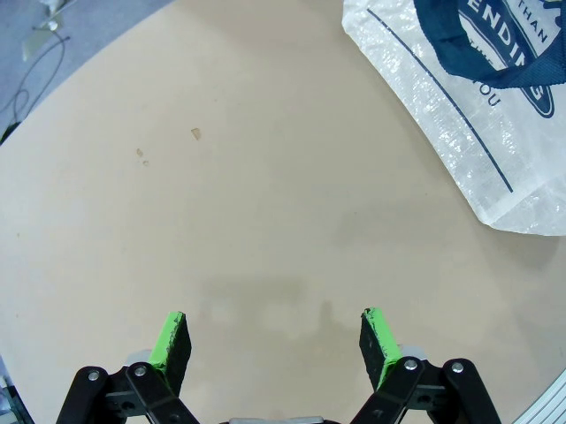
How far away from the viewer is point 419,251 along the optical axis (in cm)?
25.1

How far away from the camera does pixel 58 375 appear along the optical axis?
26.1 cm

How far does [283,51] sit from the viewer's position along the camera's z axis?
28.3 cm

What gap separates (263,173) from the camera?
27.0 centimetres

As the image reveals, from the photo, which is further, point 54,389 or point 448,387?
point 54,389

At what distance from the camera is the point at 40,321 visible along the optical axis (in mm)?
270

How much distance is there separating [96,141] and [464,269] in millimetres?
381

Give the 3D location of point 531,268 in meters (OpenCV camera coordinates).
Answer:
(0.228, 0.038, 0.238)

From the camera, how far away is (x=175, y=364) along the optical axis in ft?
0.36

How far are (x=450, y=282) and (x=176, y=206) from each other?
248 millimetres

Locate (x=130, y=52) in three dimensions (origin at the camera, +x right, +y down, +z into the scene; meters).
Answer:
(-0.185, -0.206, 0.301)

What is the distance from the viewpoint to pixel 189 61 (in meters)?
0.29

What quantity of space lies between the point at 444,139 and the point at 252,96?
0.18 meters

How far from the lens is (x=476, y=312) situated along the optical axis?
9.43 inches

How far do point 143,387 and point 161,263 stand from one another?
199 millimetres

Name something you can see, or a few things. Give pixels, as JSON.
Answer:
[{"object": "navy logo", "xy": [495, 53]}]

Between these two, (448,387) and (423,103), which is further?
(423,103)
